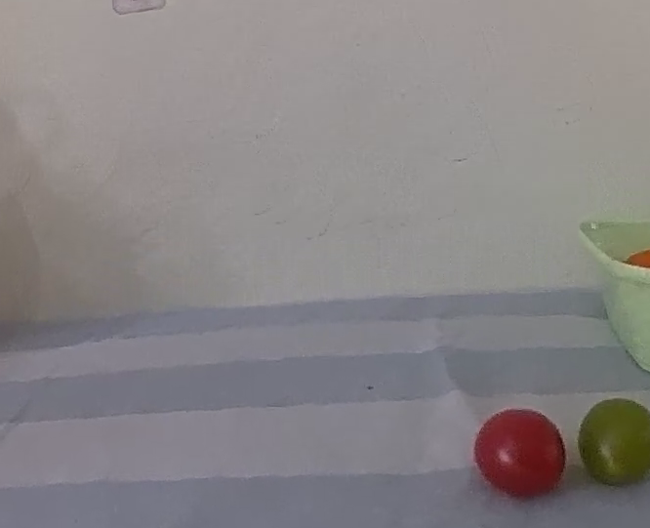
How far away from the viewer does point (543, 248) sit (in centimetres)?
47.7

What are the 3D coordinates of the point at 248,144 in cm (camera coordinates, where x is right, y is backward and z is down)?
(-5.0, -46.7, -7.8)

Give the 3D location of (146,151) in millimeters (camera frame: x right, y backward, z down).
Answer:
(-117, -469, -78)

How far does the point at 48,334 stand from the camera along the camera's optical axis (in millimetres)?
466

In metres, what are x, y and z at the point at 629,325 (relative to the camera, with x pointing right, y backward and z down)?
(0.143, -0.321, 0.025)

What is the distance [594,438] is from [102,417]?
0.22m

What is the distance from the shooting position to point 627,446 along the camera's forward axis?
0.22m

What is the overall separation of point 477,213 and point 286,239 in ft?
0.41

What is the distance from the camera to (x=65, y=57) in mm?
453

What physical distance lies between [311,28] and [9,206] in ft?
0.77

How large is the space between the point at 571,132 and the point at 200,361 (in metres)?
0.28

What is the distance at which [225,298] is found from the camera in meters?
0.49

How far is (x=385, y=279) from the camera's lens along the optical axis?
1.597 feet

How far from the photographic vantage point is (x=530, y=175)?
0.47 metres

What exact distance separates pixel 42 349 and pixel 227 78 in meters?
0.20

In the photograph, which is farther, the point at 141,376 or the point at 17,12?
the point at 17,12

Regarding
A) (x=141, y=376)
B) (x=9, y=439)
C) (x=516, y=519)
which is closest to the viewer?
(x=516, y=519)

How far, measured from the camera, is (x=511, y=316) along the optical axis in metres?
0.41

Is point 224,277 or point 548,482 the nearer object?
point 548,482

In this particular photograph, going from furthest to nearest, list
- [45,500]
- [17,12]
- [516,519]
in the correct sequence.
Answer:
[17,12], [45,500], [516,519]

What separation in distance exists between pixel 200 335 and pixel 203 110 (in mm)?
146

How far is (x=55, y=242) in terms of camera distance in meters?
0.48

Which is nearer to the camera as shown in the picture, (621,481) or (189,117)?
(621,481)
